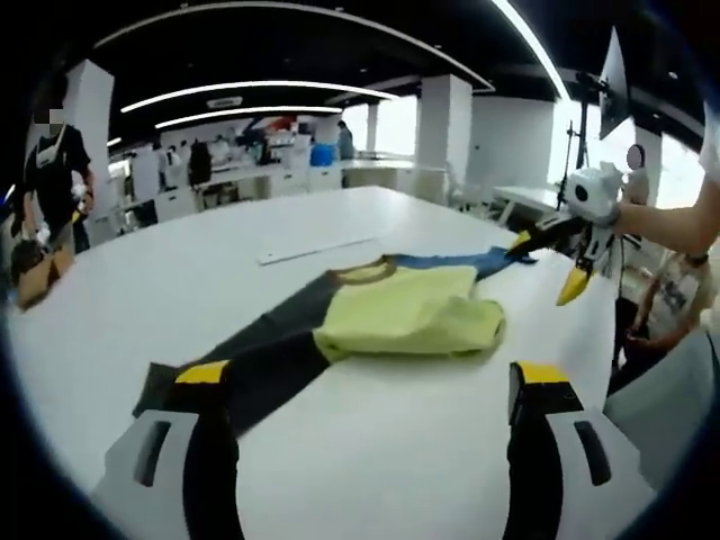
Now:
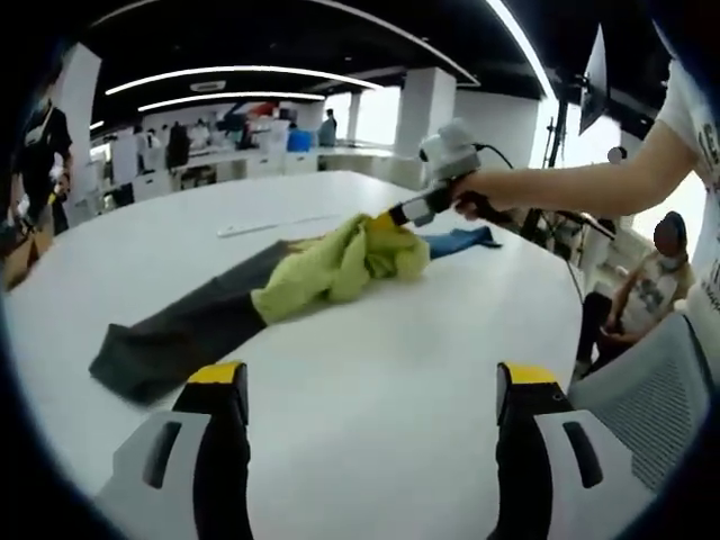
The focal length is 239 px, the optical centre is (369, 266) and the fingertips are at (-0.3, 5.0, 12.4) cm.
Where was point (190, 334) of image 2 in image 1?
[246, 377]
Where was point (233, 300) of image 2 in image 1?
[292, 340]
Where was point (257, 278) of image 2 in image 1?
[314, 314]
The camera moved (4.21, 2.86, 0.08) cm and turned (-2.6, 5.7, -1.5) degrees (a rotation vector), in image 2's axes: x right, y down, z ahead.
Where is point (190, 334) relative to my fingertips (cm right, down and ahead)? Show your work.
Same point in image 1: (246, 377)
Lens distortion: too large to triangulate
Depth by eye ≈ 19.7 cm
Right of the camera ≈ -19.3 cm
Down from the camera ≈ 7.3 cm
From the fingertips = (right, down, depth) − fingertips = (-19.3, 7.3, 19.7) − (-0.3, 5.0, 12.4) = (-19.0, 2.3, 7.3) cm
Between the fingers? no
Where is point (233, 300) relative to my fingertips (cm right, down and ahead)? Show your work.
Same point in image 1: (292, 340)
Lens distortion: too large to triangulate
Depth by eye ≈ 23.5 cm
Right of the camera ≈ -15.2 cm
Down from the camera ≈ 3.8 cm
From the fingertips = (right, down, depth) − fingertips = (-15.2, 3.8, 23.5) − (-0.3, 5.0, 12.4) = (-14.9, -1.2, 11.1) cm
Between the fingers? no
